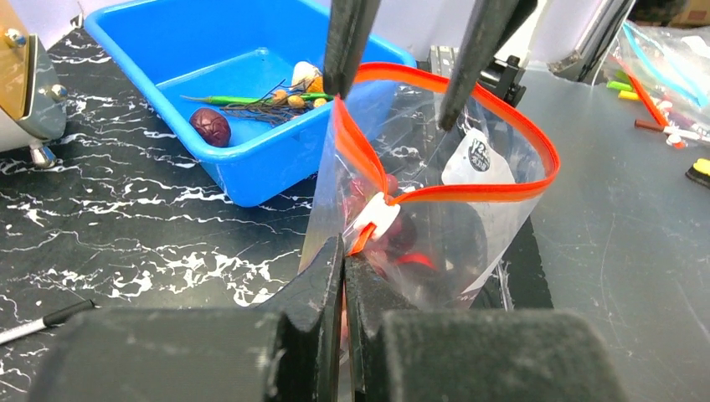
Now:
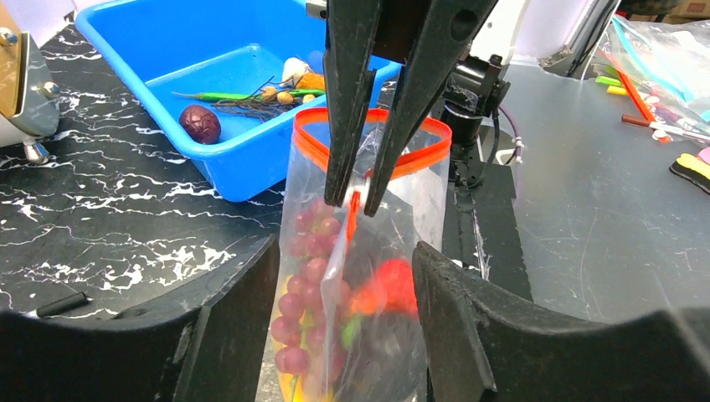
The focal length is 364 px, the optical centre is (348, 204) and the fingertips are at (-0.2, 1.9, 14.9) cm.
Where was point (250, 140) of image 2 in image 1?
[265, 143]
